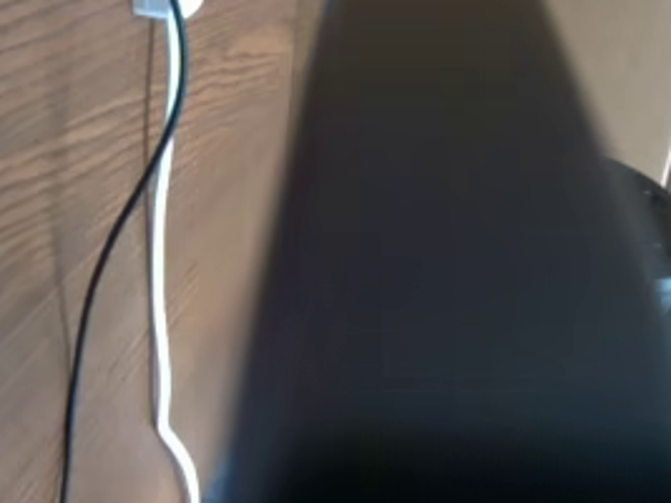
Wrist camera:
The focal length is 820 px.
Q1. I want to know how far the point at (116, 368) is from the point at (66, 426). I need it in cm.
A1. Estimated: 6.7 centimetres.

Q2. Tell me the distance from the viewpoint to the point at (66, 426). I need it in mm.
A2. The point at (66, 426) sits about 457 millimetres away.

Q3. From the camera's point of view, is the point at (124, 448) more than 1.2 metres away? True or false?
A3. False.

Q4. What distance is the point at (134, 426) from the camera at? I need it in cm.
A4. About 56.6 centimetres.

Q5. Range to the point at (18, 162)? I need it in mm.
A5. About 369 millimetres from the camera.

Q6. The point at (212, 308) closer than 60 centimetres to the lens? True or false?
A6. False.

